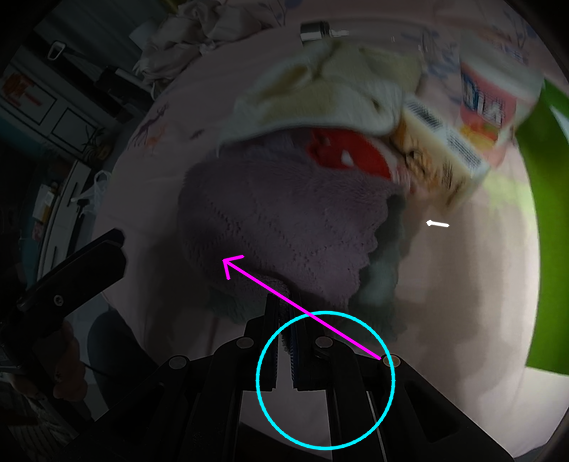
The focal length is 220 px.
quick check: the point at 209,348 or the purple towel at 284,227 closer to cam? The purple towel at 284,227.
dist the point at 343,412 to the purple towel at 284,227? Approx. 0.088 metres.
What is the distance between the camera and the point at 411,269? Approx. 0.119 metres.
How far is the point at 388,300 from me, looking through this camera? Approx. 0.118 metres.
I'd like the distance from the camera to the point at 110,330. Approx. 0.205 metres.
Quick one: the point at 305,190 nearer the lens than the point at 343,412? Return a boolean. False
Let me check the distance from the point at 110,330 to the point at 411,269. Approx. 0.333 metres.
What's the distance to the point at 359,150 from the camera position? Approx. 0.108 metres.
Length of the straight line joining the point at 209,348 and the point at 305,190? Approx. 0.133 metres.
